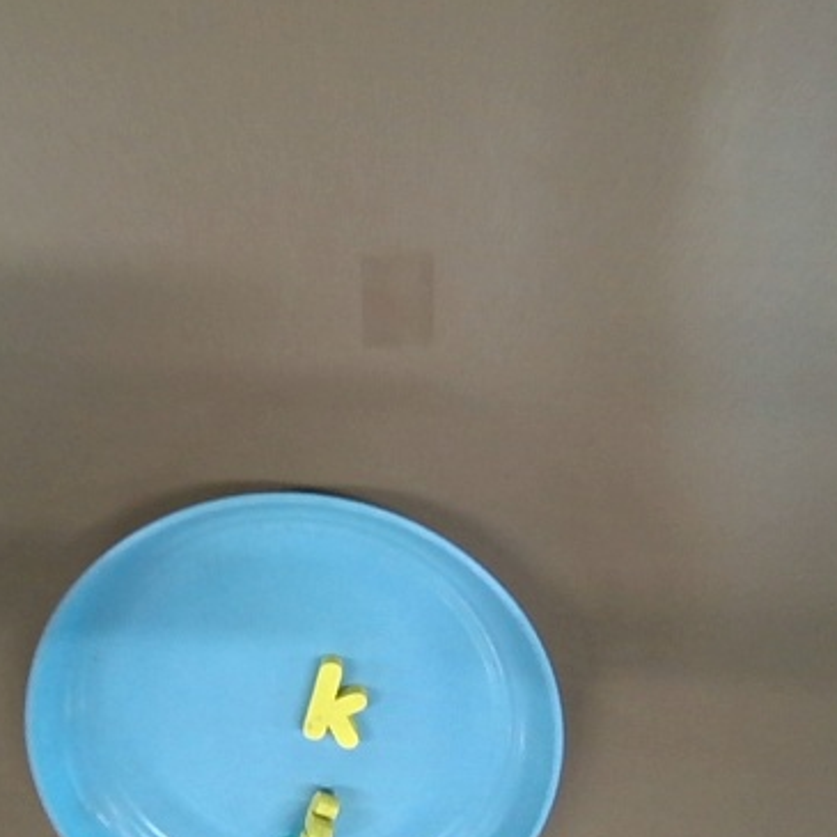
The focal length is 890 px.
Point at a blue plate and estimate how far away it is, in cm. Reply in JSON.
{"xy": [175, 767], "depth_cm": 35.6}
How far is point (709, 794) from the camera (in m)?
0.35
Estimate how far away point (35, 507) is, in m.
0.33
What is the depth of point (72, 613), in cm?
32.1
